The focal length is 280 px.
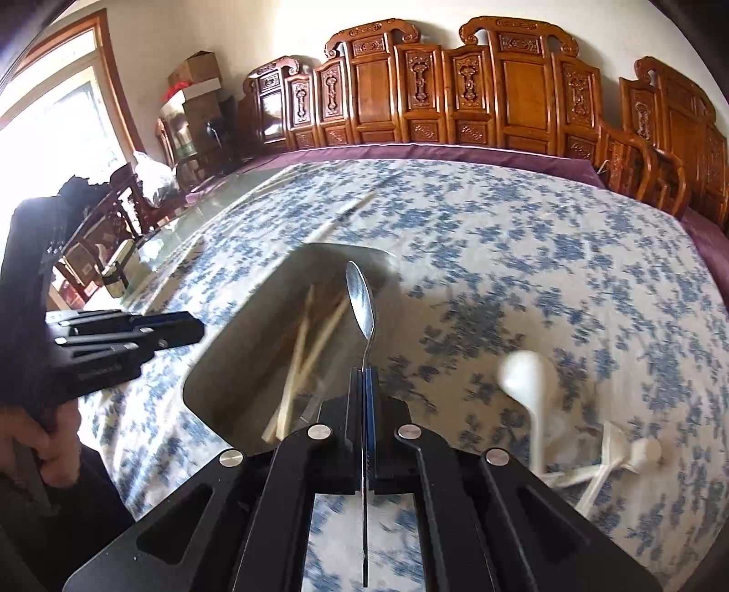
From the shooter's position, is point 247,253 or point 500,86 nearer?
point 247,253

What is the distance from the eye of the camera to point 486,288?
0.908 feet

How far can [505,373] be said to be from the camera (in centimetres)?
19.5

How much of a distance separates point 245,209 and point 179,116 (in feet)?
5.199

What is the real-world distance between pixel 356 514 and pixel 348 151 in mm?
1329

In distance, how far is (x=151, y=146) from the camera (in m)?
1.373

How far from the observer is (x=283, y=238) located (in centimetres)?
43.3

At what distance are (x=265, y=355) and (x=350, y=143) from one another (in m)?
1.361

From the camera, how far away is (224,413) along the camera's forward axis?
0.736 ft

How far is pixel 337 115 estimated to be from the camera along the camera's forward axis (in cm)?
122.2

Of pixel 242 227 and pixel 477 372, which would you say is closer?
pixel 477 372

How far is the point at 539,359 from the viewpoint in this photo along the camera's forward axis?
0.187m

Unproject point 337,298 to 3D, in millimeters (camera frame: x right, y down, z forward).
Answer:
(-27, -10, 302)

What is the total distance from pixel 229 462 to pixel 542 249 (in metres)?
0.378

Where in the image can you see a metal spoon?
[360,296]

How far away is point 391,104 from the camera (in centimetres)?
106.5

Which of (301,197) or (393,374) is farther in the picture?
(301,197)

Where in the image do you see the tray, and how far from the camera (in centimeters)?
(219, 383), 23.0 centimeters

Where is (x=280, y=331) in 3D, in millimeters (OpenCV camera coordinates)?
(-87, 26, 288)

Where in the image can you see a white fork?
[611,451]
